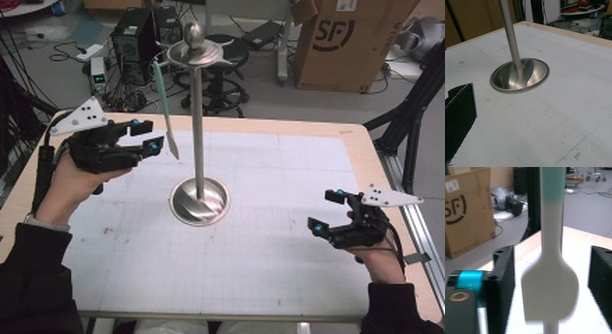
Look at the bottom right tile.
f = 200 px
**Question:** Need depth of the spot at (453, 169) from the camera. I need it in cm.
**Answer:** 263.1 centimetres

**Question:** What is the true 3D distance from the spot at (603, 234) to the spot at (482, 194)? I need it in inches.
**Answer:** 51.4 inches

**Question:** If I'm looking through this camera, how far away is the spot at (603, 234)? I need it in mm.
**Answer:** 2191 millimetres

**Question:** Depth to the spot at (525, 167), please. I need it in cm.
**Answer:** 316.3 centimetres

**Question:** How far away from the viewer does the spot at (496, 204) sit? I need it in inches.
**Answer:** 105.0 inches

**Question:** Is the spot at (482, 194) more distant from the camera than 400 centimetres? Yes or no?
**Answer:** no

